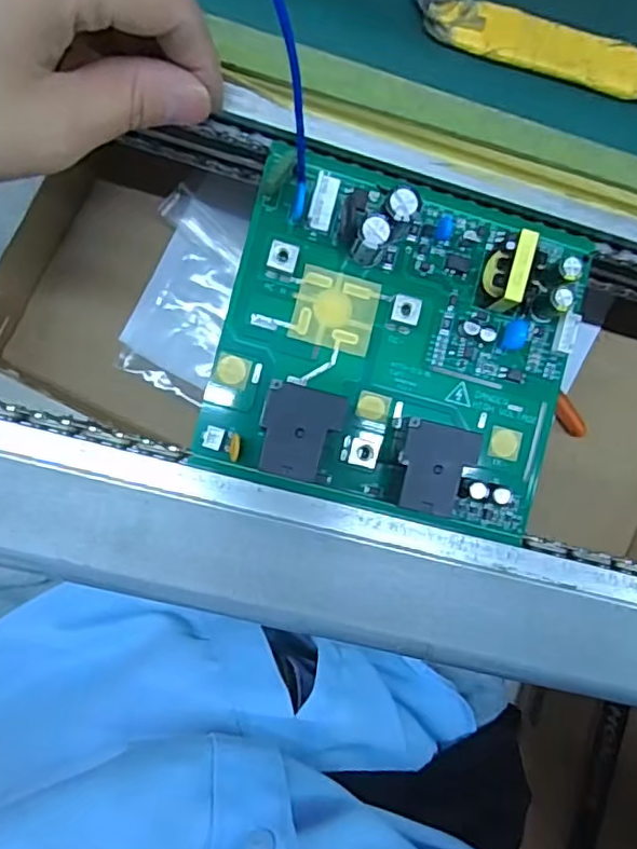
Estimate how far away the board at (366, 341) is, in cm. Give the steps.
Edge pixels: (228, 303), (561, 392)
Physical size ≈ 12.4 cm
Size in pixels = sqrt((561 - 228)^2 + (392 - 303)^2) = 345 px
Focal length ≈ 620 px
Distance from the camera = focal length * physical size / size in pixels = 620 * 12.4 / 345 = 22.3 cm
